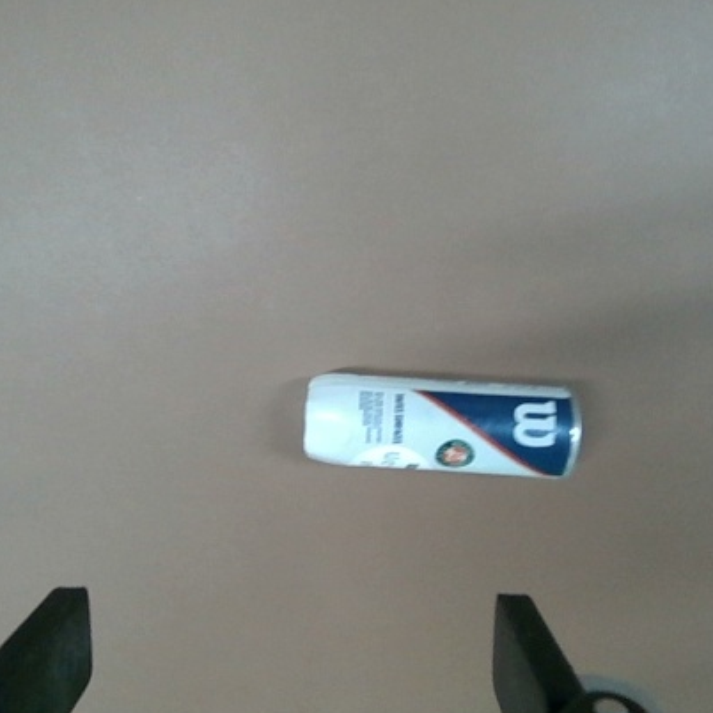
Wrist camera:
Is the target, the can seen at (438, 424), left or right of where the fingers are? Right
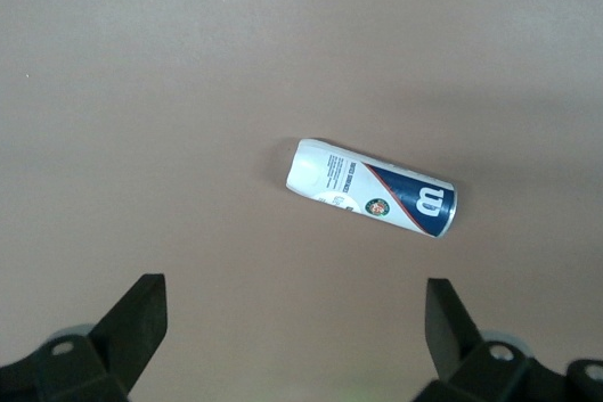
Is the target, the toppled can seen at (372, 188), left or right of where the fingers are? Right
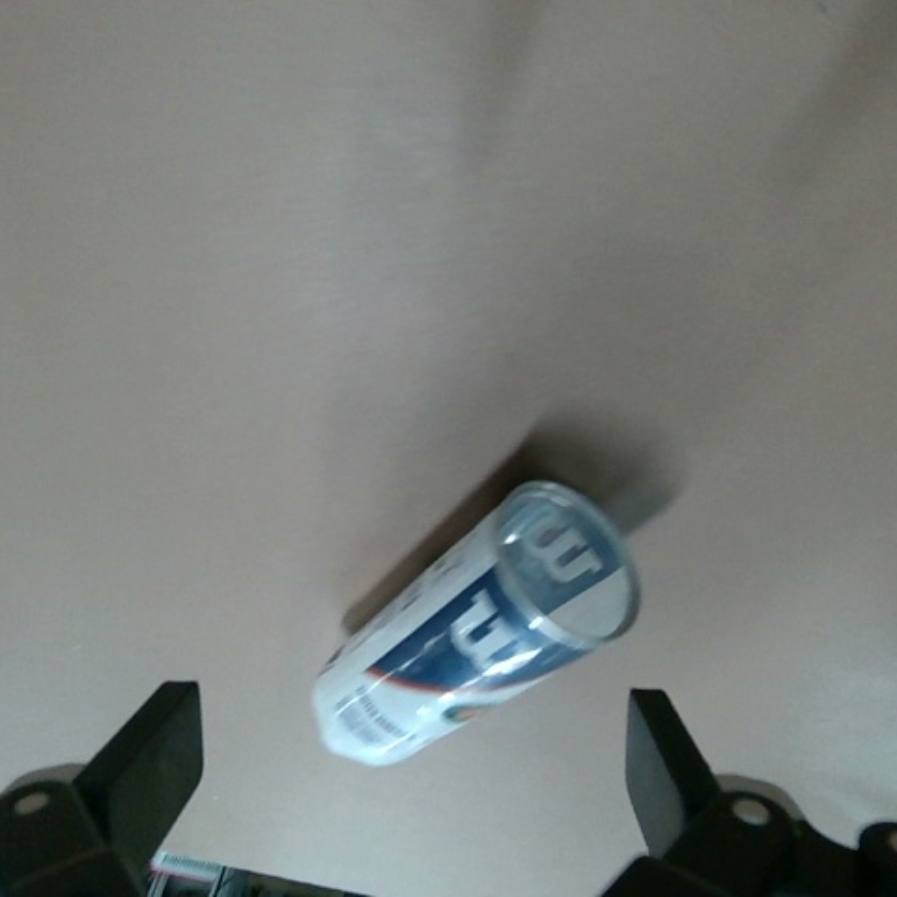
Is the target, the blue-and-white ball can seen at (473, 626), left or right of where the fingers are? Right
